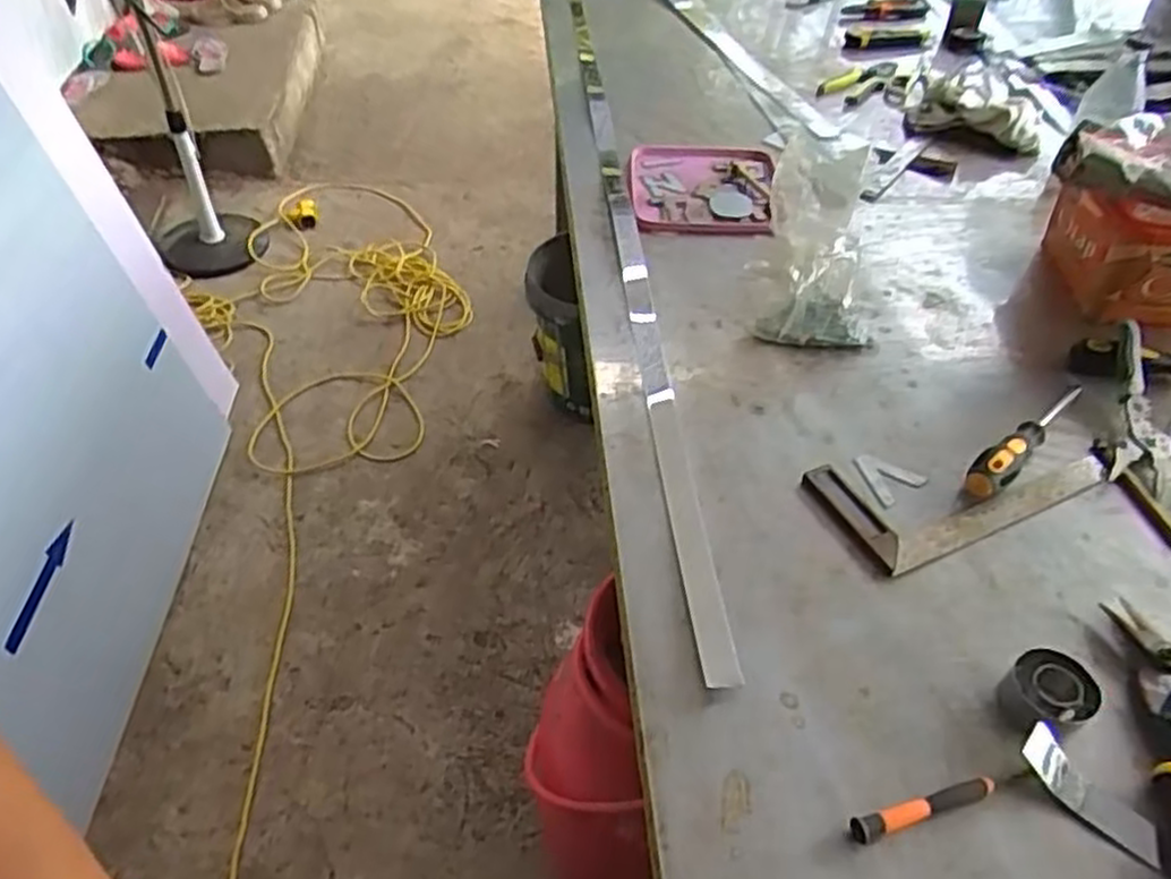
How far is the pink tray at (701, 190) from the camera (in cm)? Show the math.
Edges: (628, 186), (770, 191)
Real size parallel to the image plane ≈ 17.6 cm
Size in the image = √((770 − 628)² + (191 − 186)²) = 142 px
Focal length ≈ 850 px
Distance = focal length × real size ÷ size in the image = 850 × 17.6 ÷ 142 = 105.4 cm
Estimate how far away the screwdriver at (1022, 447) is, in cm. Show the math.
Edges: (962, 489), (1081, 393)
Real size parallel to the image plane ≈ 13.4 cm
Size in the image = √((1081 − 962)² + (489 − 393)²) = 153 px
Distance = focal length × real size ÷ size in the image = 850 × 13.4 ÷ 153 = 74.4 cm
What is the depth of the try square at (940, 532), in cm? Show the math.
Edges: (801, 482), (1105, 471)
Real size parallel to the image plane ≈ 25.5 cm
Size in the image = √((1105 − 801)² + (482 − 471)²) = 304 px
Distance = focal length × real size ÷ size in the image = 850 × 25.5 ÷ 304 = 71.3 cm
